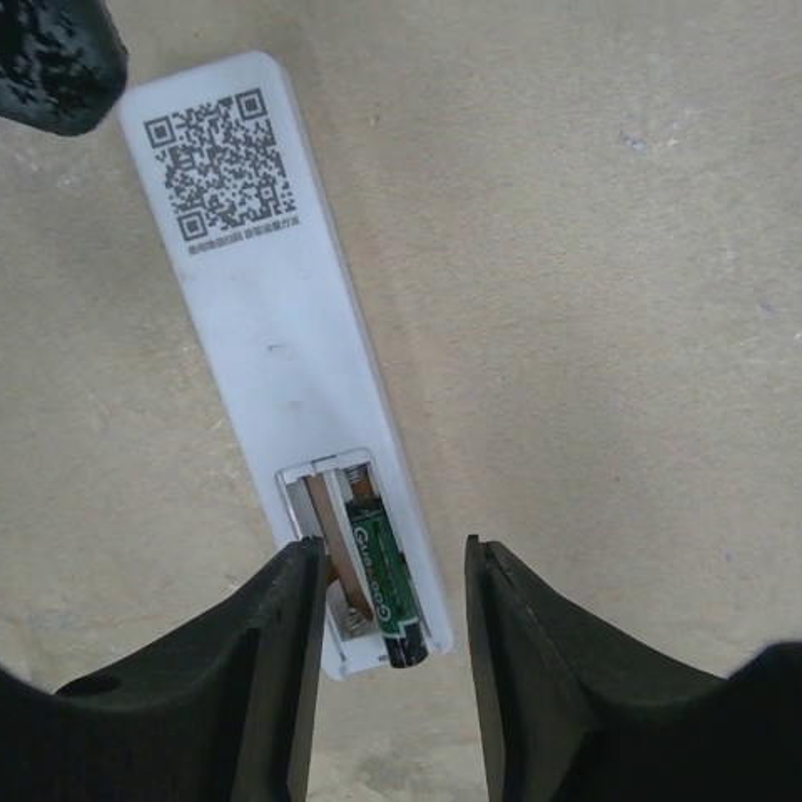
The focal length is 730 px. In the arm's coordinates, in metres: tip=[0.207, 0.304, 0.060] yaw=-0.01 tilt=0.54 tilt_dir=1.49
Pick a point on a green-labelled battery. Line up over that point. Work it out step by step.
Green-labelled battery: pixel (375, 542)
Where the gripper would land: (393, 488)
Gap right in the picture ≈ -0.005 m
Gap up in the picture ≈ -0.013 m
Picture right, in the arm's axes = (cos(yaw), sin(yaw)) = (cos(-0.01), sin(-0.01)) = (1.000, -0.010)
Picture up, in the arm's axes = (-sin(yaw), cos(yaw)) = (0.010, 1.000)
Move = gap right × picture right + gap up × picture up = -0.005 × (1.000, -0.010) + (-0.013) × (0.010, 1.000) = (-0.005, -0.013) m
Target = tip + move = (0.207, 0.304) + (-0.005, -0.013) = (0.202, 0.291) m
Length of the move = √((-0.005)² + (-0.013)²) = 0.014 m
Lined up before the move (within 0.02 m)? 0.014 < 0.02, so yes
